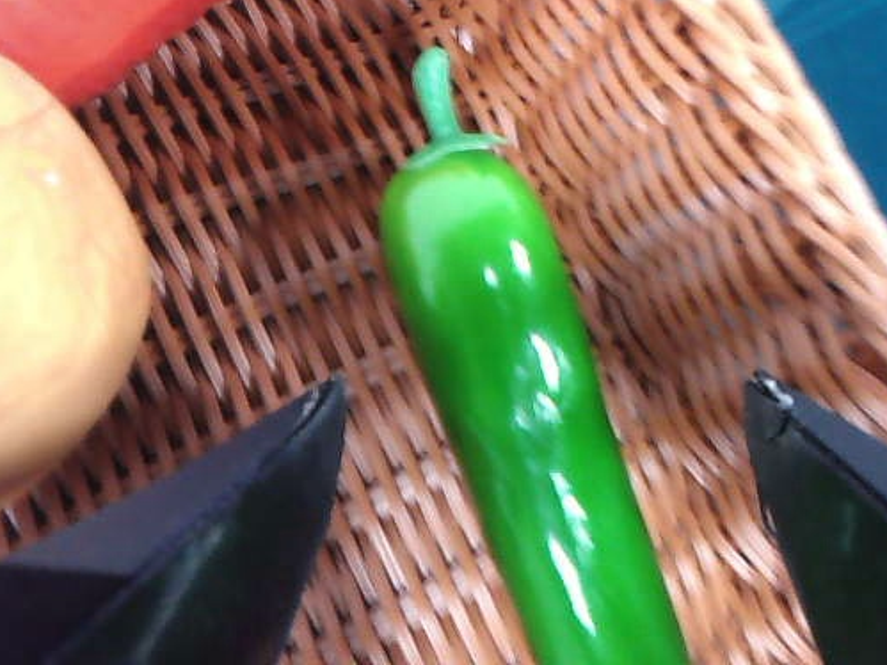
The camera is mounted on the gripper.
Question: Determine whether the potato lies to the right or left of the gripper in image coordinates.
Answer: Left.

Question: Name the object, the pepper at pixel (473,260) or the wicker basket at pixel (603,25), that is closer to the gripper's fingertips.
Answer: The pepper.

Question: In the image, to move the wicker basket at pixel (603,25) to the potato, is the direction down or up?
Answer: Down.

